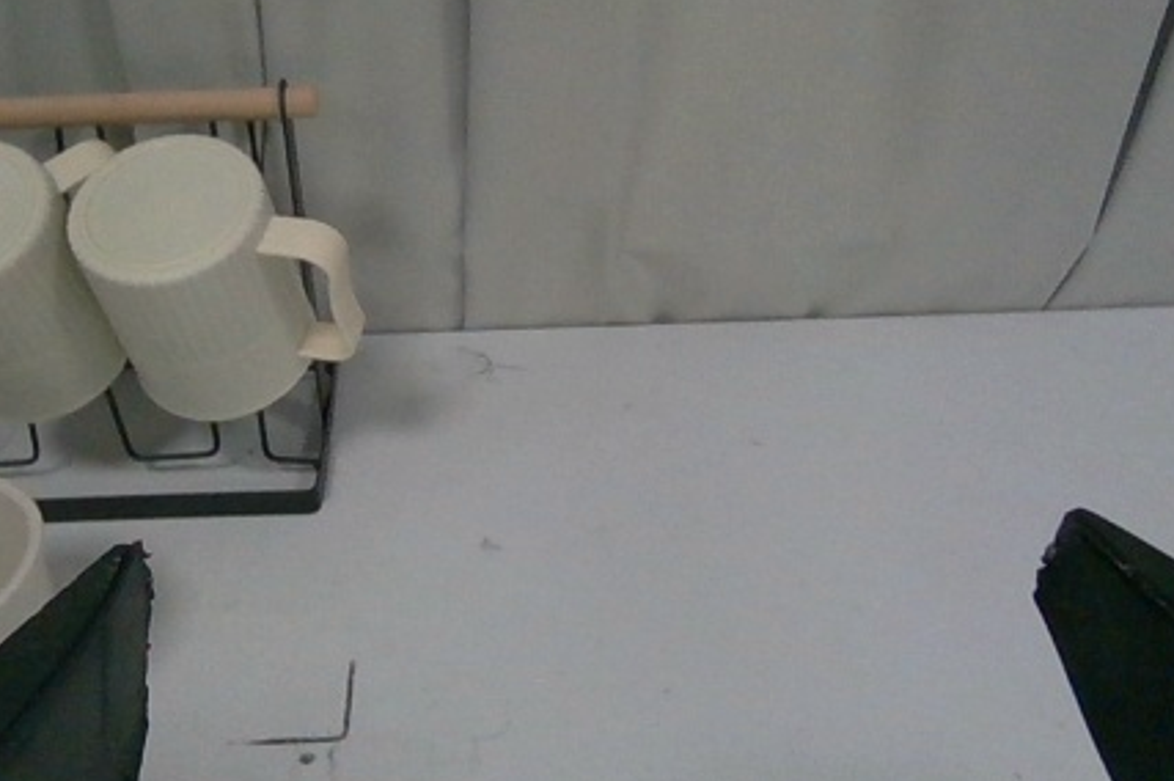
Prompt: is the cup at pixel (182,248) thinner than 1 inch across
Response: no

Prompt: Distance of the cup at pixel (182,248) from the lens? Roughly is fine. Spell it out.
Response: sixteen inches

